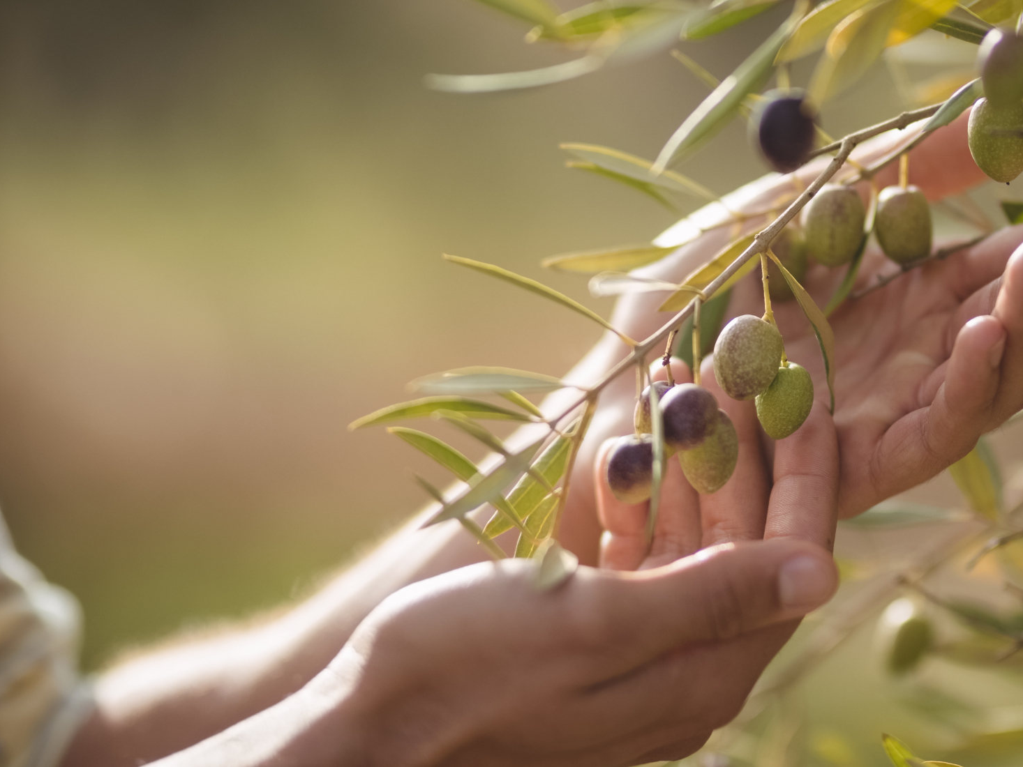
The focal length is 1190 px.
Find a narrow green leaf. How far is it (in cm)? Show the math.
Pixel: (538, 291)
Edge pixels: (443, 254), (633, 339)
Apparent size = √((633 − 443)² + (339 − 254)²) = 208 px
Real size ≈ 5.0 cm
Distance = focal length × real size ÷ apparent size = 1190 × 5.0 ÷ 208 = 28.6 cm
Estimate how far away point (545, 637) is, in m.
0.28
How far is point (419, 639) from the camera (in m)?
0.30
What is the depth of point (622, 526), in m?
0.36
